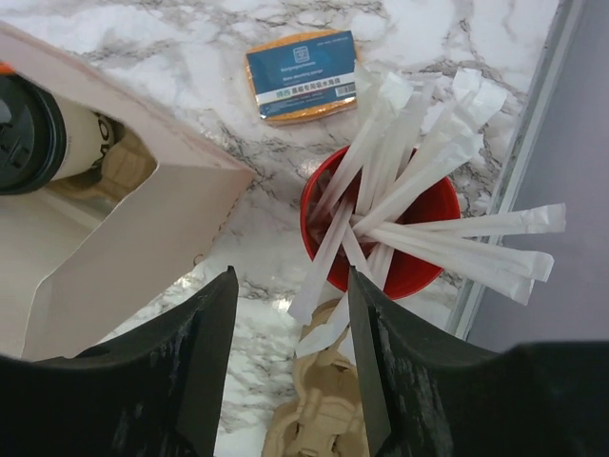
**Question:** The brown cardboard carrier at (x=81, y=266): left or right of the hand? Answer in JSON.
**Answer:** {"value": "left"}

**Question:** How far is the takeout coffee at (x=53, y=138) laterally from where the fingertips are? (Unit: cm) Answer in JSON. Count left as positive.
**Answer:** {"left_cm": 16.6}

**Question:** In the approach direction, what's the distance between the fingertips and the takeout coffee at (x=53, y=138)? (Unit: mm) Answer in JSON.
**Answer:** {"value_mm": 131}

